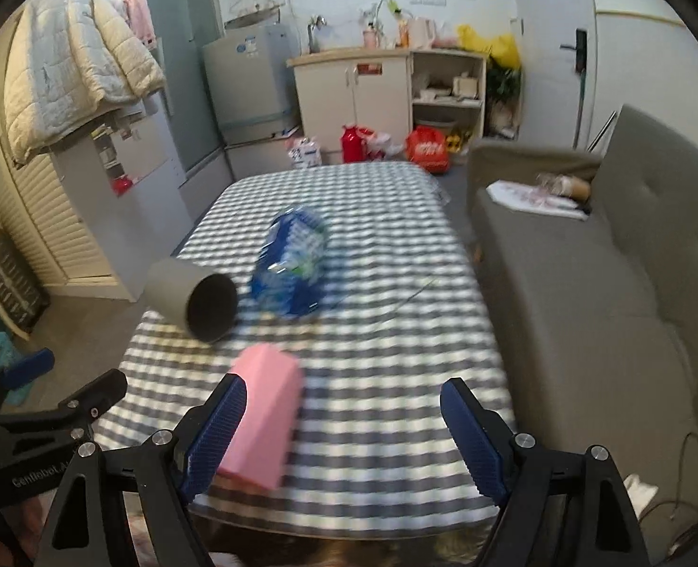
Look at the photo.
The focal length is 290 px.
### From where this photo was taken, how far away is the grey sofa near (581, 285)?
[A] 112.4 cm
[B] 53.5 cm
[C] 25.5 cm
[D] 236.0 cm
[B]

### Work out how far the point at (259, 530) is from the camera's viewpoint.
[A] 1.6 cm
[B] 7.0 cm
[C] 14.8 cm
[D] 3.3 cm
[C]

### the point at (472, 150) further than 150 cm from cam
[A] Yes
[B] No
[B]

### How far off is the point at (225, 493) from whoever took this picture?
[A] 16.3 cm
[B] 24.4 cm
[A]

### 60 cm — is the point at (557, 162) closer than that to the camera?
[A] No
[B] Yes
[A]

